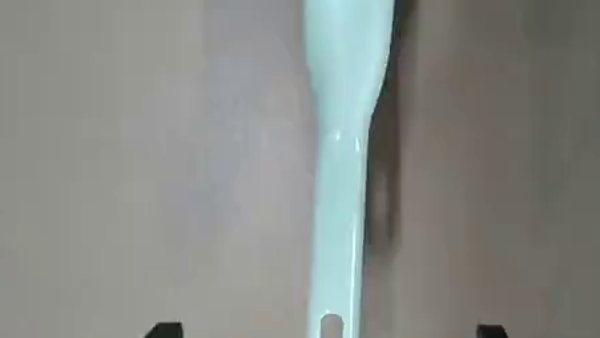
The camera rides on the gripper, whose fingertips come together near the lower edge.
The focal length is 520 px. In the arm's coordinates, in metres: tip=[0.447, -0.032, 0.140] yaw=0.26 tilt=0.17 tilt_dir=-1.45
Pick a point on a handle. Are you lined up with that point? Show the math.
Handle: at (341, 163)
Spot straight below the gripper: (348, 229)
Offset right in the picture ≈ -0.002 m
Offset up in the picture ≈ 0.030 m
Picture right, in the arm's axes = (cos(yaw), sin(yaw)) = (cos(0.26), sin(0.26)) = (0.966, 0.257)
Picture up, in the arm's axes = (-sin(yaw), cos(yaw)) = (-0.257, 0.966)
Move = offset right × picture right + offset up × picture up = -0.002 × (0.966, 0.257) + 0.030 × (-0.257, 0.966) = (-0.010, 0.028) m
New position = tip + move = (0.447, -0.032) + (-0.010, 0.028) = (0.437, -0.004) m
Distance to move = √((-0.010)² + 0.028²) = 0.030 m
Lined up (within 0.02 m)? 0.030 ≥ 0.02, so no
